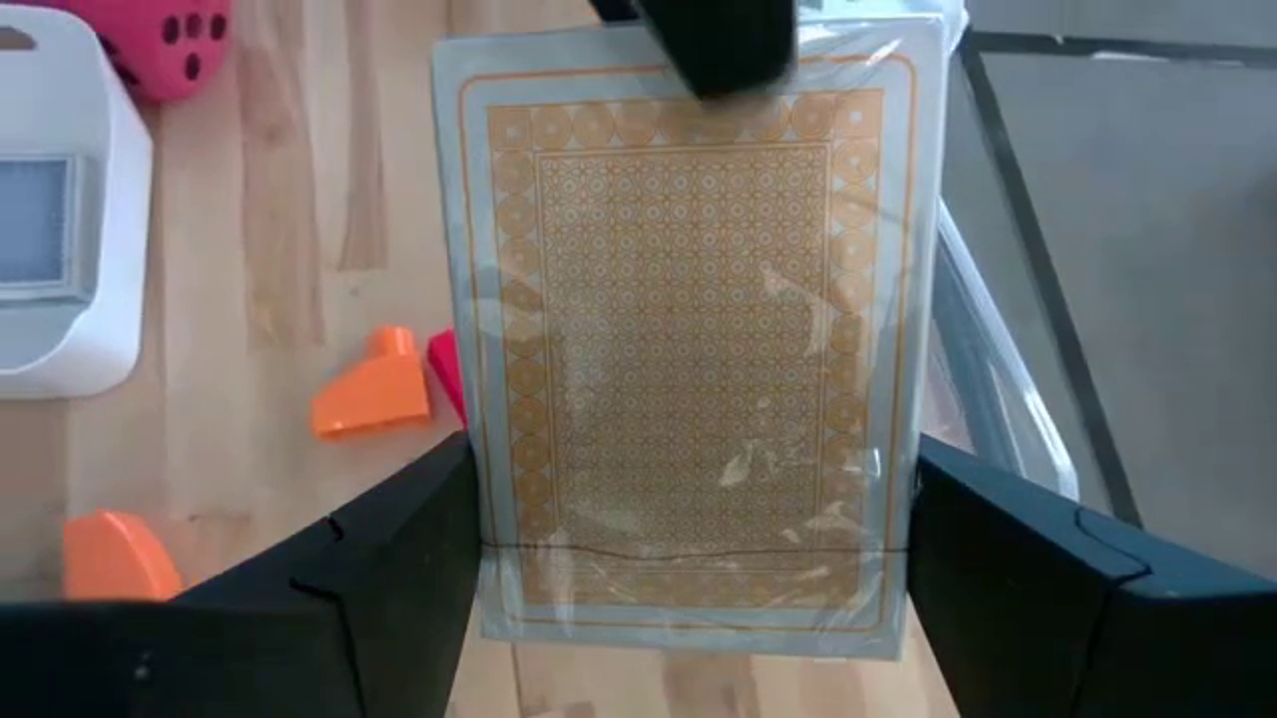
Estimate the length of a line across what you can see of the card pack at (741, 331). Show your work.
True size ~ 6.4 cm
Opposite edges: (457, 331), (924, 331)
Size in the image = 924 - 457 = 467 px
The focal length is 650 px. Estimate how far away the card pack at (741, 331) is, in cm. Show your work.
Depth = focal length * true size / size in the image = 650 * 6.4 / 467 = 8.9 cm
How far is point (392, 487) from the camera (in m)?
0.083
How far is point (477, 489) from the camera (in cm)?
9.5
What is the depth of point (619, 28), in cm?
8.2
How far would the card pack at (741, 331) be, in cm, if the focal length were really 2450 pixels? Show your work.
Depth = focal length * true size / size in the image = 2450 * 6.4 / 467 = 33.6 cm
